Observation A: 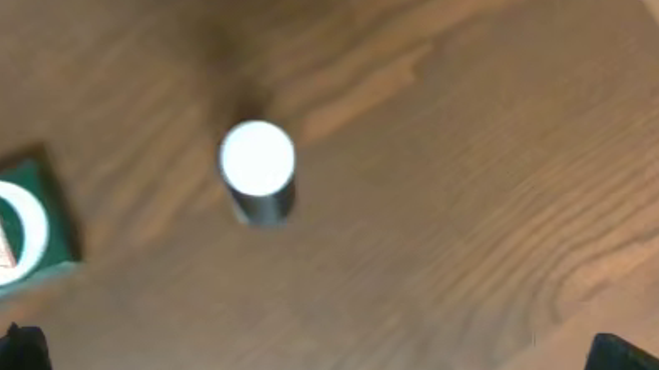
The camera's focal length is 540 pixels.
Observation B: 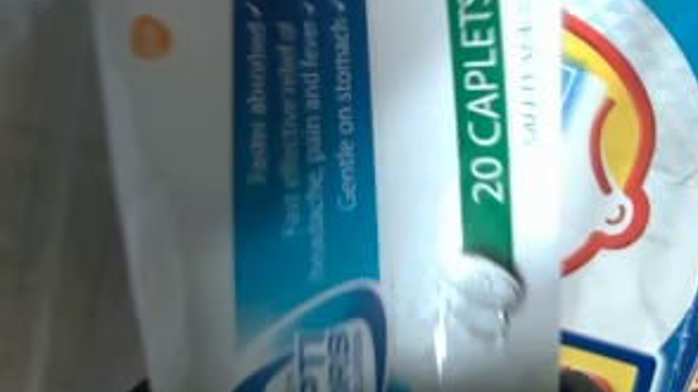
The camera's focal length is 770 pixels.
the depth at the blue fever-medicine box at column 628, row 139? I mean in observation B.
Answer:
Approx. 13.7 centimeters
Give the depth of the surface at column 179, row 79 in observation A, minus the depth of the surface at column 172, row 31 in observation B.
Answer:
25.7 centimeters
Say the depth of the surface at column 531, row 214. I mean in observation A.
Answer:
Approx. 35.6 centimeters
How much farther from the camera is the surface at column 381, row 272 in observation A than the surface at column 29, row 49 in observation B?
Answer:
12.6 centimeters
